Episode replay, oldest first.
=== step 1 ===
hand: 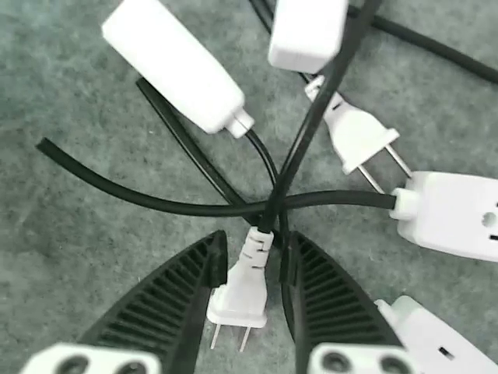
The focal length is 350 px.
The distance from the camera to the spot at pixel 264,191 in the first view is 0.145 m.
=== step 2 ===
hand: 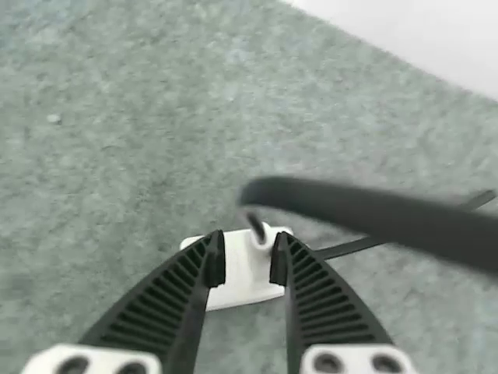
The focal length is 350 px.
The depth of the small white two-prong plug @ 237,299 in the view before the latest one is 0.133 m.
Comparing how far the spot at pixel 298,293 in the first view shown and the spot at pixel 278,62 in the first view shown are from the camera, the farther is the spot at pixel 278,62 in the first view shown.
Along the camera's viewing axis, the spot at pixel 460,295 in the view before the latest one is 0.148 m out.
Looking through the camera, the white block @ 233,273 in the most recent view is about 0.155 m away.
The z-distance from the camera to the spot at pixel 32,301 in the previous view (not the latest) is 0.146 m.
